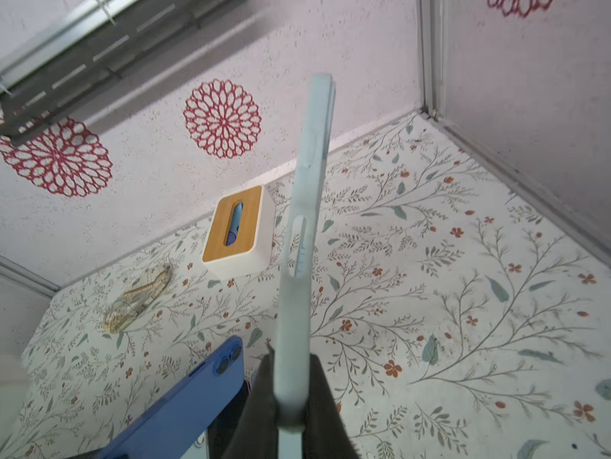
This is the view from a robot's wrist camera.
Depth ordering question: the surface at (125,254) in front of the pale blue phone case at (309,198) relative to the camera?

No

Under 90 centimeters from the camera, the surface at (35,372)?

Yes

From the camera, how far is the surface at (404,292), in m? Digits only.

0.371

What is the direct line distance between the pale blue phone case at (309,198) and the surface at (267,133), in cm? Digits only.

56.6

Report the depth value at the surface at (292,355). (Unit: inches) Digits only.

2.9

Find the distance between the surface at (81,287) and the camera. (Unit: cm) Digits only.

69.5

